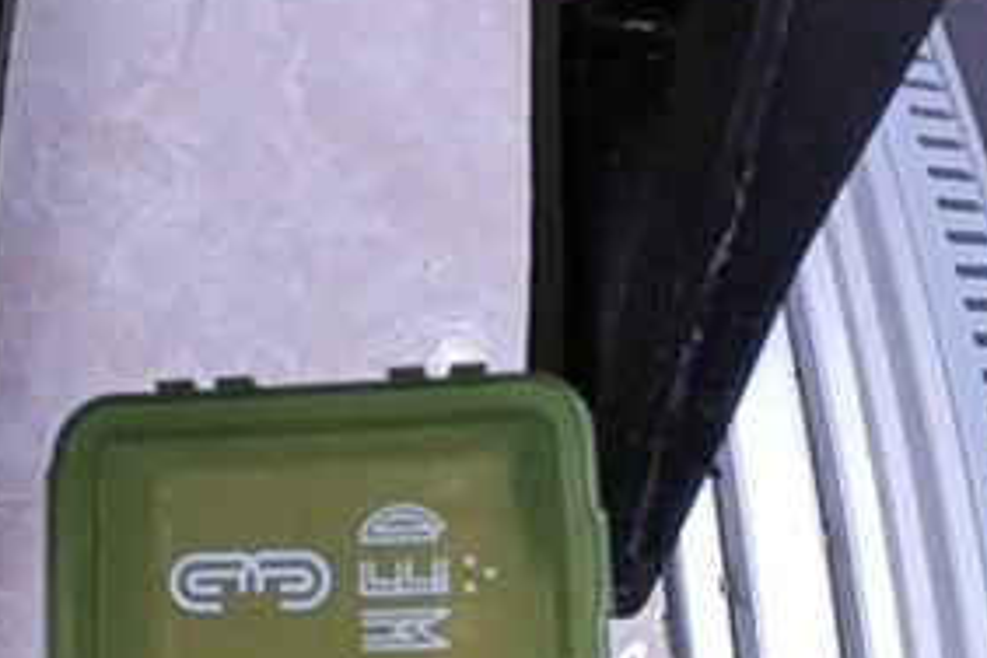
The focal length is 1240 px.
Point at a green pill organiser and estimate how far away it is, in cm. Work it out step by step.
Position in the image: (299, 579)
Endpoints: (50, 585), (607, 570)
Size in pixels = √((607 - 50)² + (585 - 570)²) = 557 px
Real size ≈ 4.0 cm
Distance from the camera = focal length · real size / size in pixels = 1240 · 4.0 / 557 = 8.9 cm
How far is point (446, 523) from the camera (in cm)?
8.4
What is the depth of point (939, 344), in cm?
30.5
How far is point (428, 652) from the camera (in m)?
0.082
